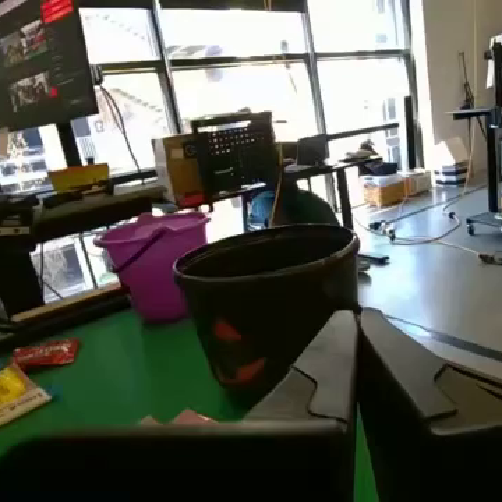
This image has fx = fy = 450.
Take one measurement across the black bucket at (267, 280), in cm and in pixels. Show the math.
True span ≈ 14.7 cm
Edge pixels: (199, 334), (355, 271)
Apparent span = √((355 - 199)² + (334 - 271)²) = 168 px
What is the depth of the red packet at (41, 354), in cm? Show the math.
True span ≈ 8.3 cm
Edge pixels: (13, 358), (76, 350)
Apparent span = √((76 - 13)² + (358 - 350)²) = 64 px
Depth = focal length · true span / apparent span = 450 · 8.3 / 64 = 58.4 cm
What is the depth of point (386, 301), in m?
2.768
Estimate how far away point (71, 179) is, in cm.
126.6
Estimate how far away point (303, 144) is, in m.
3.260
